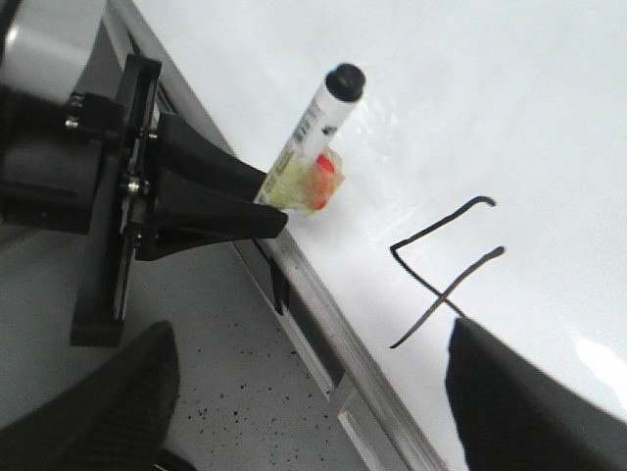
Depth of pixel (183, 238) from the viewer? Answer: 23 centimeters
Check: pixel (590, 159) nearer than 45 centimeters to camera? Reply YES or NO. Answer: YES
How far is pixel (380, 386) from me, looking through this camera? Answer: 29 centimeters
What distance separates pixel (314, 186) from the camera? Answer: 23 centimeters
